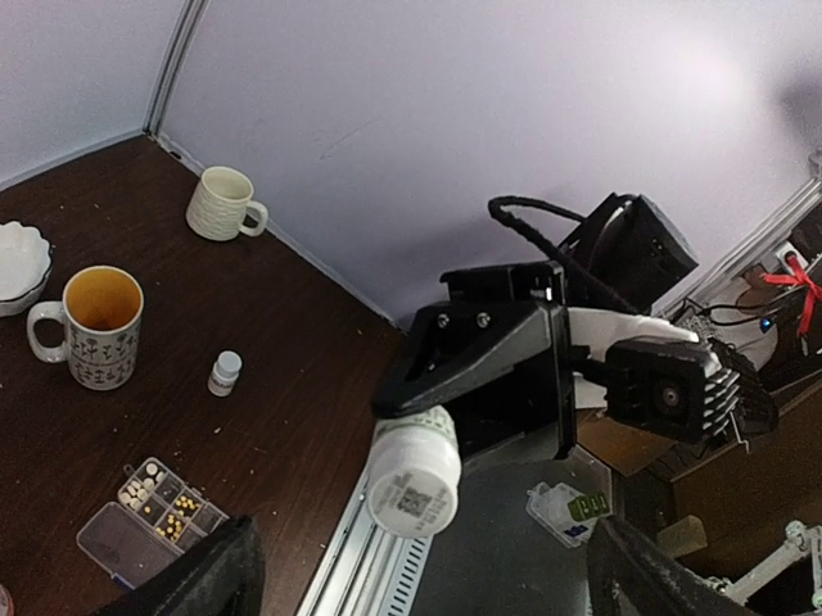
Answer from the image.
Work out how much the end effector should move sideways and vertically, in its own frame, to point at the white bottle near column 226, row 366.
Left: 23.2 cm; down: 15.3 cm.
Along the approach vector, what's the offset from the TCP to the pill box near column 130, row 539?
About 14.0 cm.
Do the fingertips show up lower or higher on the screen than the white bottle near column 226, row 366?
Lower.
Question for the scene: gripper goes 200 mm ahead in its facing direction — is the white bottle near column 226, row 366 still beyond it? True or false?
True.
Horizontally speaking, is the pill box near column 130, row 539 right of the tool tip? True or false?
False.
